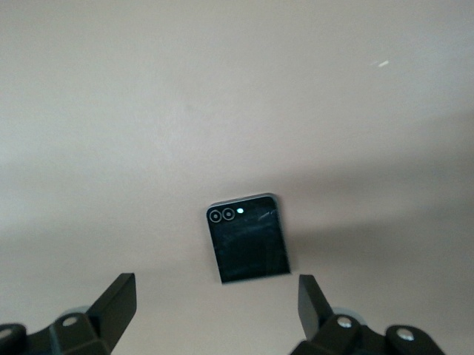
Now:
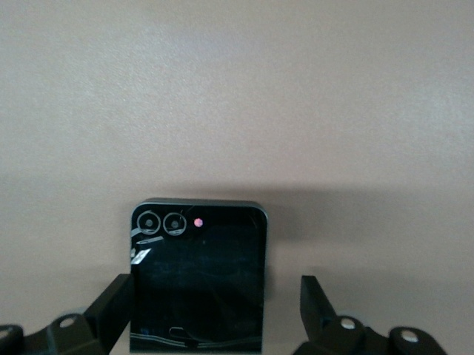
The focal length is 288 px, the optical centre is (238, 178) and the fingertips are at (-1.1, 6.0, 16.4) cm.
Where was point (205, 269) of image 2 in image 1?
[249, 234]
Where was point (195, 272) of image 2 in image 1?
[245, 237]
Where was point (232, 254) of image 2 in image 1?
[261, 223]
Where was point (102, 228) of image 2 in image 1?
[192, 224]
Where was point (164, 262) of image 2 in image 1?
[228, 235]
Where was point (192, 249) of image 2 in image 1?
[240, 225]
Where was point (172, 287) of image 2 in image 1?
[235, 247]
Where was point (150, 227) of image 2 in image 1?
[216, 218]
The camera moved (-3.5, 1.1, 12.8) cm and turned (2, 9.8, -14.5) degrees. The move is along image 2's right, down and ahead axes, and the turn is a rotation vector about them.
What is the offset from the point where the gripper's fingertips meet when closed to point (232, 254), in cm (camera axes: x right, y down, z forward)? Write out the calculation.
In image 1: (261, 223)
Lens distortion: small
Corrected for the turn = (261, 223) rotated by (-2, -9.8, 14.5) degrees = (199, 232)
Disparity in x = 199 - 232 = -33 px
Pixels from centre = 199 - 238 = -39 px
Depth = (focal length * move right - pixels from centre * move ahead) / disparity = (288 * (-3.5) - (-39) * 12.8) / (-33) = (-1008 - (-499.2)) / (-33) = -508.8 / (-33) = 15.4 cm
Right of the camera = (x - centre x) * depth / focal length = (232 - 238) * 15.4 / 288 = -0.3 cm
Down from the camera = (y - centre y) * depth / focal length = (254 - 178) * 15.4 / 288 = 4.1 cm
Offset = (right, down, depth) - fingertips = (-0.3, 4.1, 15.4) - (-1.1, 6.0, 16.4) = (0.8, -1.9, -1.0) cm
Between the fingers? no
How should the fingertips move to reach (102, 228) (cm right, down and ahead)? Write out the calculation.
In image 1: (192, 224)
Lens distortion: small
Corrected for the turn = (192, 224) rotated by (-2, -9.8, 14.5) degrees = (128, 217)
Disparity in x = 128 - 102 = 26 px
Pixels from centre = 128 - 238 = -110 px
Depth = (focal length * move right - pixels from centre * move ahead) / disparity = (288 * (-3.5) - (-110) * 12.8) / 26 = (-1008 - (-1408)) / 26 = 400 / 26 = 15.4 cm
Right of the camera = (x - centre x) * depth / focal length = (102 - 238) * 15.4 / 288 = -7.3 cm
Down from the camera = (y - centre y) * depth / focal length = (228 - 178) * 15.4 / 288 = 2.7 cm
Offset = (right, down, depth) - fingertips = (-7.3, 2.7, 15.4) - (-1.1, 6.0, 16.4) = (-6.2, -3.3, -1.0) cm
Between the fingers? no
